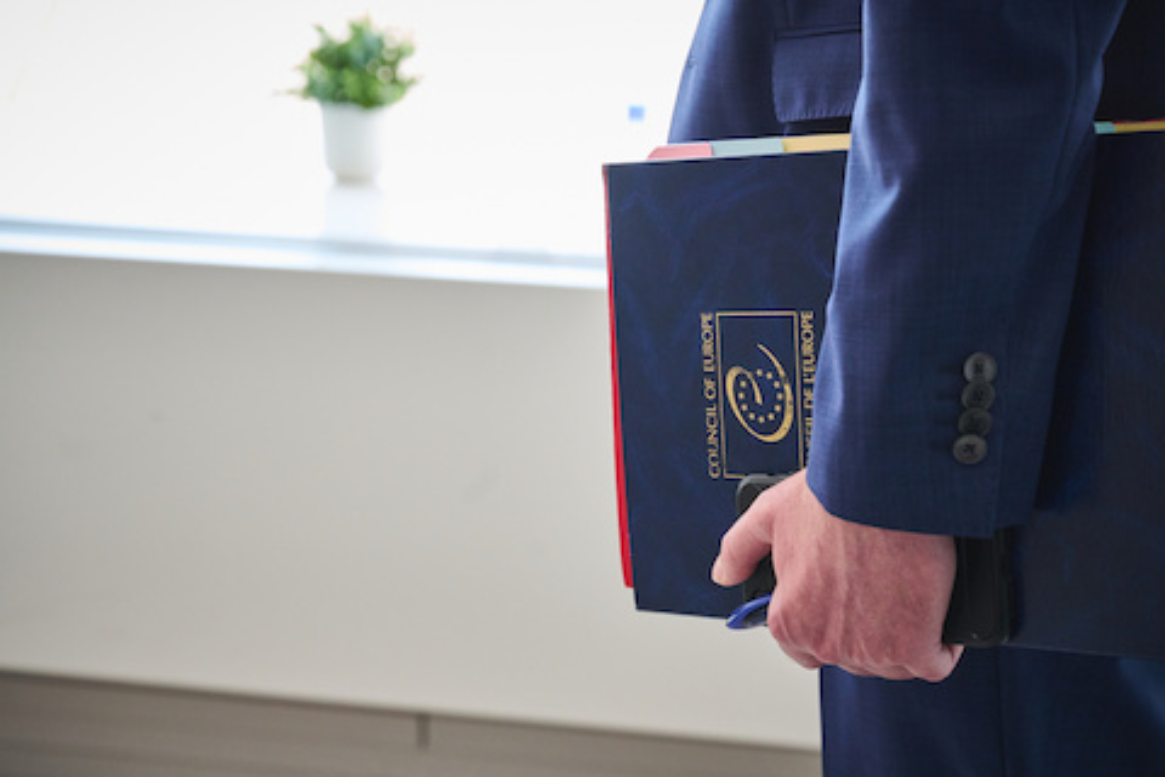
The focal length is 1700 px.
(1) I'd like the distance from the camera to the potted plant. Use metres. Digits only.
Solution: 1.83
(2) The white flower pot at (x=353, y=142) and the potted plant at (x=355, y=93): distance (metres)? Digits only.
Solution: 0.07
(3) Depth check: is the row of cuff buttons in front of the white flower pot from the camera's point of view? Write 1 for yes and 0 for no.
Solution: 1
(4) Tell me how far it is between the surface at (x=865, y=382) and the row of cuff buttons at (x=976, y=409). Use metres. Digits only.
Solution: 0.06
